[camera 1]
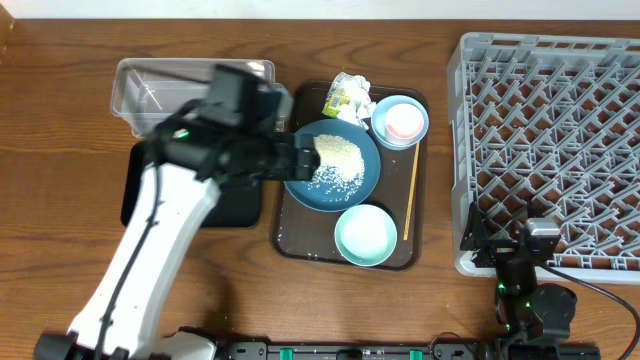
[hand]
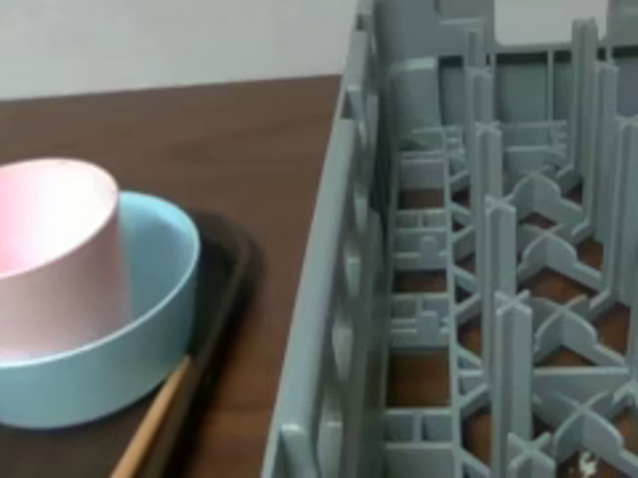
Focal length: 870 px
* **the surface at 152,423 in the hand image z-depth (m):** 0.331
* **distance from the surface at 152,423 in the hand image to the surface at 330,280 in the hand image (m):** 0.125
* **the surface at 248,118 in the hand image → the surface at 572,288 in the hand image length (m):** 0.268
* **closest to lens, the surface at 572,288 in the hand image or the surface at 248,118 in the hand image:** surface at 572,288 in the hand image
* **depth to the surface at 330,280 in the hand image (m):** 0.242
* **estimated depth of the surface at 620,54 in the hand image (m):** 0.441
